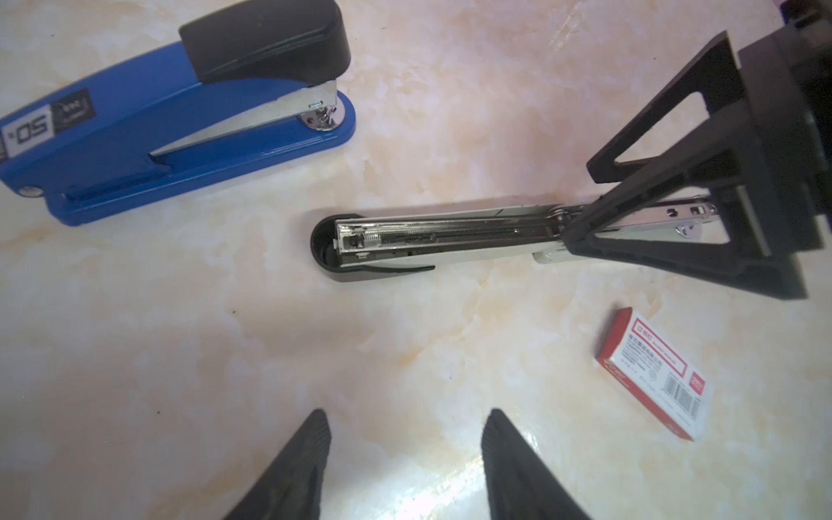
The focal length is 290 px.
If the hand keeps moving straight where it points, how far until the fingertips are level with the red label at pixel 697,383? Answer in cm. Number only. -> 7
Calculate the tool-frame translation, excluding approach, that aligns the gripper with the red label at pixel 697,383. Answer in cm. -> 19 to the right, 6 down
